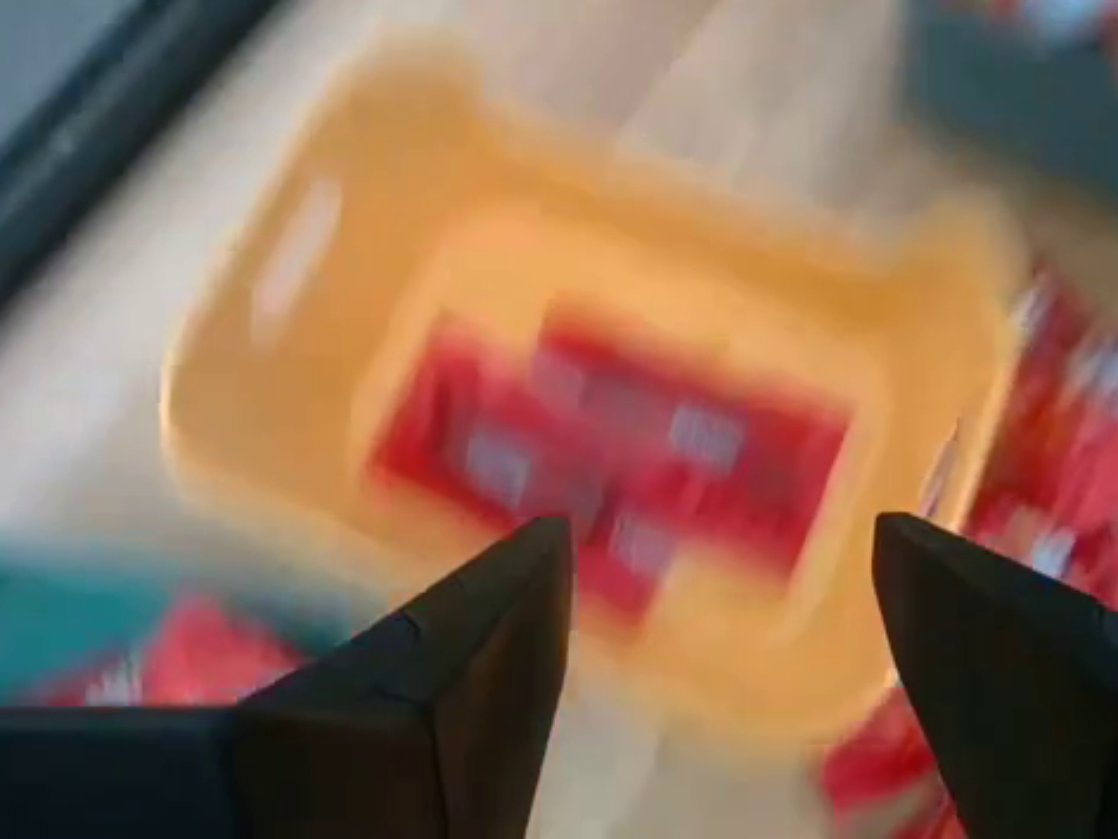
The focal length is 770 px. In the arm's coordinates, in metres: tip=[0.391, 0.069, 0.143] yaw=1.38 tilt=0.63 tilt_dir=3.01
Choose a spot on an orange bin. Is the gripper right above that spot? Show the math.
Orange bin: pixel (472, 219)
Where the gripper would land: (715, 603)
Offset right in the image ≈ -0.087 m
Offset up in the image ≈ 0.139 m
Image right, in the arm's axes = (cos(yaw), sin(yaw)) = (cos(1.38), sin(1.38)) = (0.190, 0.982)
Image up, in the arm's axes = (-sin(yaw), cos(yaw)) = (-0.982, 0.190)
Move = offset right × image right + offset up × image up = -0.087 × (0.190, 0.982) + 0.139 × (-0.982, 0.190) = (-0.153, -0.059) m
New position = tip + move = (0.391, 0.069) + (-0.153, -0.059) = (0.238, 0.010) m
Length of the move = √((-0.153)² + (-0.059)²) = 0.164 m
Lined up (within 0.02 m)? 0.164 ≥ 0.02, so no
